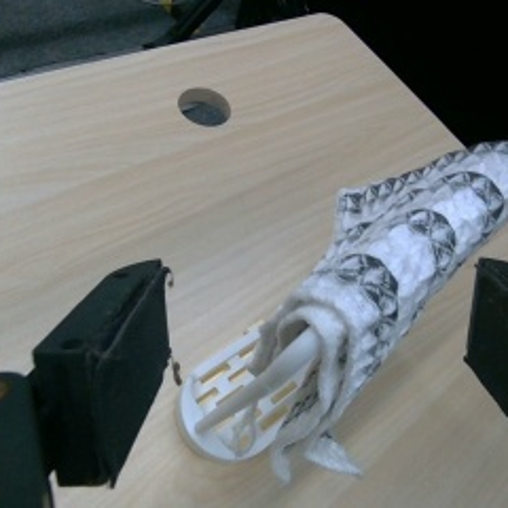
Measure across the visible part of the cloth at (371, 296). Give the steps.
True size ≈ 16.2 cm
Edge pixels: (271, 462), (461, 151)
Size in pixels = √((461 − 271)² + (462 − 151)²) = 364 px
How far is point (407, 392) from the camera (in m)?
0.350
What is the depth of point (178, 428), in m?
0.287
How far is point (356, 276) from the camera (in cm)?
14.3
